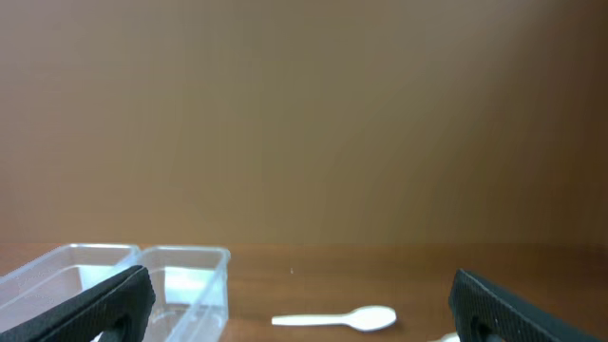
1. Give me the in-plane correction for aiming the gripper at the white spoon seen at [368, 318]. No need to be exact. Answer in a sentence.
Shift 9 centimeters right and 28 centimeters down.
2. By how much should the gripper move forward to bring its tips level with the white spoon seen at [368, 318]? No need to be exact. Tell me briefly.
22 centimeters ahead.
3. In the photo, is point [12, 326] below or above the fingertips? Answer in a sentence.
Point [12, 326] appears below the fingertips in the photo.
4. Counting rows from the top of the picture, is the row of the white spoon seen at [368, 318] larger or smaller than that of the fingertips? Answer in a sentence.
The row number is larger for the white spoon seen at [368, 318].
